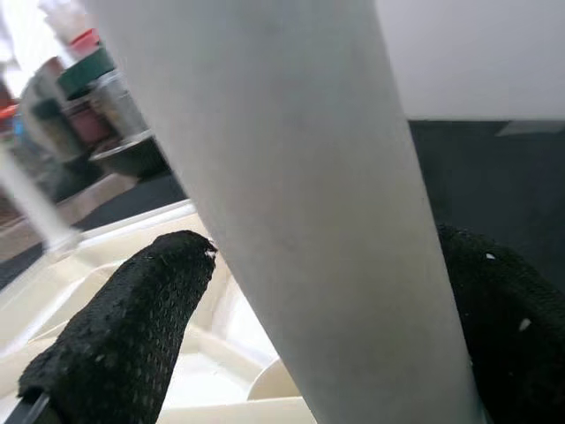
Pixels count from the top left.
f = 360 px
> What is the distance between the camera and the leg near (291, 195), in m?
Close to 0.053 m.
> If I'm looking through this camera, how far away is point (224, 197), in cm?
Estimated at 5.6 cm.
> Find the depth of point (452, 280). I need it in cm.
7.8 cm.
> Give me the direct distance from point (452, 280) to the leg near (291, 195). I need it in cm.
Estimated: 4.7 cm.
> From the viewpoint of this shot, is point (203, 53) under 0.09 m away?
Yes.
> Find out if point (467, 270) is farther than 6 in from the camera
No.
